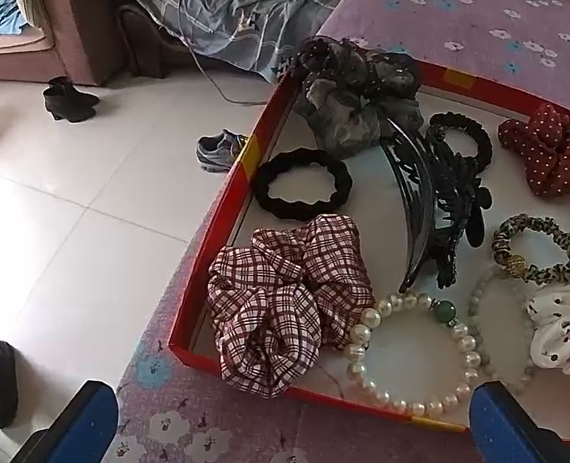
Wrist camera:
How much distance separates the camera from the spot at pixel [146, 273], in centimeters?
Approximately 114.3 cm.
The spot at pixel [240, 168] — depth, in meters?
The depth is 0.241 m.
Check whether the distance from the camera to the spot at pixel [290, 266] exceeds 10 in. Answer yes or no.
no
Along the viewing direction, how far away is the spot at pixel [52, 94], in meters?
1.490 m from the camera.
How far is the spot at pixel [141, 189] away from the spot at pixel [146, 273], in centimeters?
The distance is about 32.7 cm.
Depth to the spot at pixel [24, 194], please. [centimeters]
Close to 137.5 cm.
